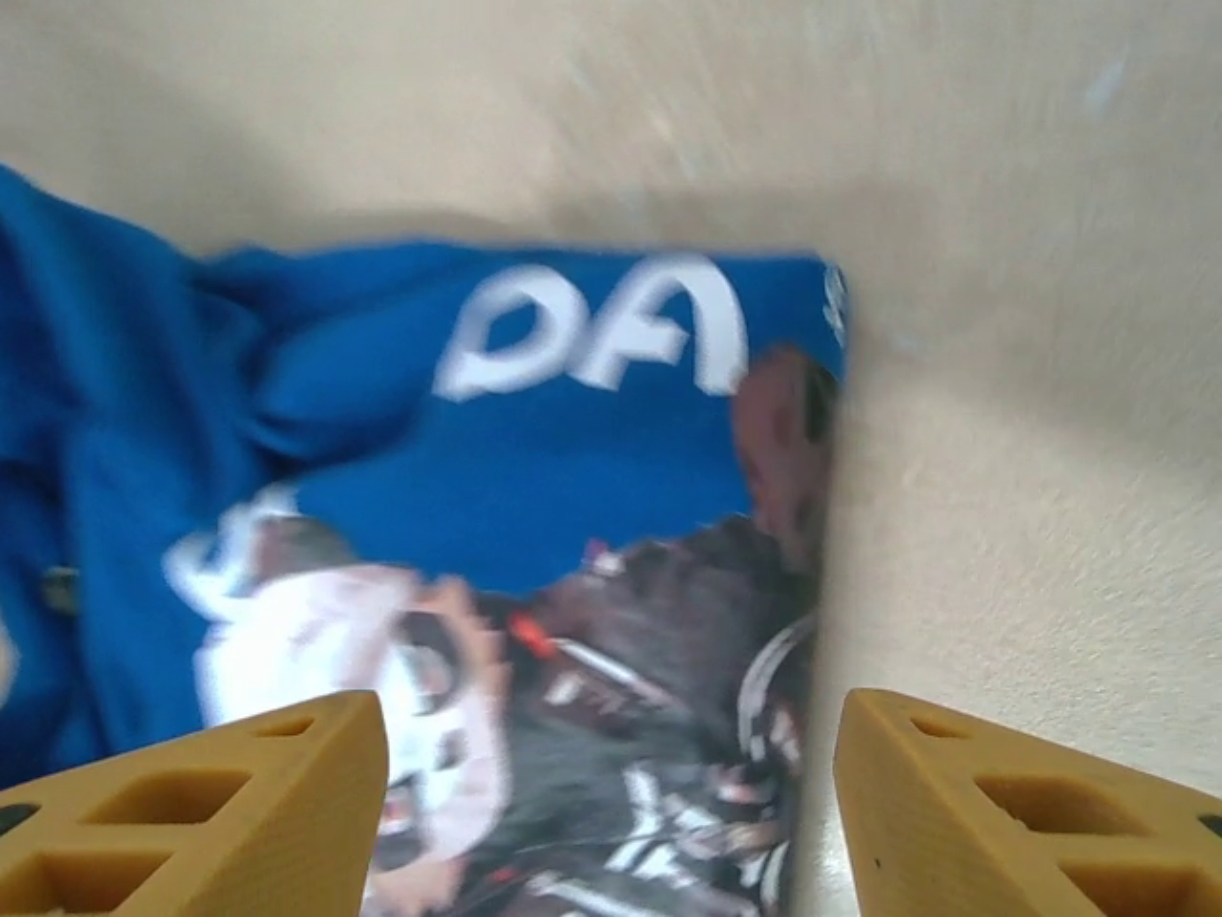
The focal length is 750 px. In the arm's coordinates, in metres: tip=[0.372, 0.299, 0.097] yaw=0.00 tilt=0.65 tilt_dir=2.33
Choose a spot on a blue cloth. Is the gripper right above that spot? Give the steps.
Blue cloth: pixel (172, 383)
Where the gripper would land: (745, 633)
Offset right in the image ≈ -0.141 m
Offset up in the image ≈ 0.051 m
Image right, in the arm's axes = (cos(yaw), sin(yaw)) = (cos(0.00), sin(0.00)) = (1.000, 0.000)
Image up, in the arm's axes = (-sin(yaw), cos(yaw)) = (0.000, 1.000)
Move = offset right × image right + offset up × image up = -0.141 × (1.000, 0.000) + 0.051 × (0.000, 1.000) = (-0.141, 0.051) m
Goal = tip + move = (0.372, 0.299) + (-0.141, 0.051) = (0.231, 0.350) m
Length of the move = √((-0.141)² + 0.051²) = 0.150 m
Lined up (within 0.02 m)? 0.150 ≥ 0.02, so no
